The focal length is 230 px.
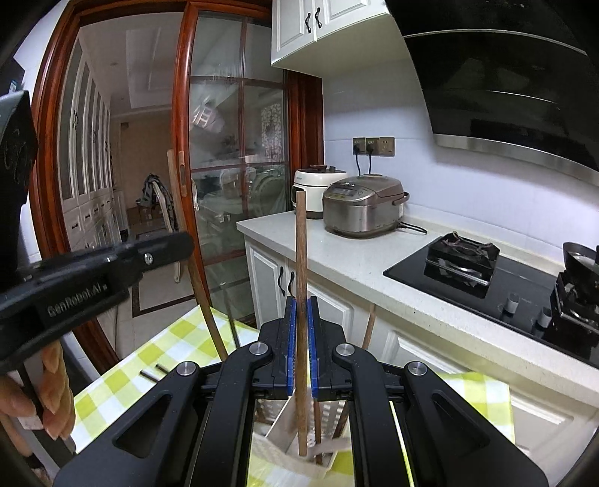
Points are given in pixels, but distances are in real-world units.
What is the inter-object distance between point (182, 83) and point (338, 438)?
4.338 ft

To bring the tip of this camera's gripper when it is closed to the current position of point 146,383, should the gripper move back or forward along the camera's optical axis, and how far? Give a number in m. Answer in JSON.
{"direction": "forward", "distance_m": 0.205}

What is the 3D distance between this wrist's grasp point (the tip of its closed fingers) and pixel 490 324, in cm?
45.5

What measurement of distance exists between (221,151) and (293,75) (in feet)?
2.179

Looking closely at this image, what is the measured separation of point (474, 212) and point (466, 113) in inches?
15.87

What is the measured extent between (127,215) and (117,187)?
69.7 centimetres

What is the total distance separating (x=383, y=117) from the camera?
37.22 inches

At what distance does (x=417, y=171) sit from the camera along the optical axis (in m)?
0.906

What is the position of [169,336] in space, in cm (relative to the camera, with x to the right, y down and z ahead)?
(-32.7, 22.0, 47.9)

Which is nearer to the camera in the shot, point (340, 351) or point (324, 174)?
point (340, 351)

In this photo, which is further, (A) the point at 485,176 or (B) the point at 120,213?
(B) the point at 120,213

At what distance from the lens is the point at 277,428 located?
0.194 meters

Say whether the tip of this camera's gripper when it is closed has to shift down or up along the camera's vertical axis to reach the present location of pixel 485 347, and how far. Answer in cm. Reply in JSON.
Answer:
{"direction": "down", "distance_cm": 15.2}

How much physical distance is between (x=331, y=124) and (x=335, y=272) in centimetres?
100.8

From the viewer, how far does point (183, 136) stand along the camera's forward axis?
0.899 metres

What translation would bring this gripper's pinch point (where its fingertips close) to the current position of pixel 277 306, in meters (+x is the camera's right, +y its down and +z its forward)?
(-0.109, 0.226, 0.889)

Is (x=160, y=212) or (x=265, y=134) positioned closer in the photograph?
(x=265, y=134)

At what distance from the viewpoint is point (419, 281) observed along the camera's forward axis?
51.6cm

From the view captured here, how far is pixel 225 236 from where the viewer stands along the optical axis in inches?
49.52

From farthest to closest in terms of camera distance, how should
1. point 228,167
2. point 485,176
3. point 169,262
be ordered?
1. point 228,167
2. point 485,176
3. point 169,262

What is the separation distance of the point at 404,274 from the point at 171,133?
113.1 centimetres

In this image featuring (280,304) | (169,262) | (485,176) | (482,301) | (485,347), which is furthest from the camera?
(280,304)

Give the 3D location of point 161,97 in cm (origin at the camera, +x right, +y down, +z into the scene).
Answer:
(-271.1, -291.9, 318.6)

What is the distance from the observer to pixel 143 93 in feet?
9.292

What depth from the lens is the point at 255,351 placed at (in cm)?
7.7

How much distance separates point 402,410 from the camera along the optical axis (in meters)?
0.060

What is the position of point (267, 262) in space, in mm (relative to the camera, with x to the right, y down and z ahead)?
(-145, 64, 991)
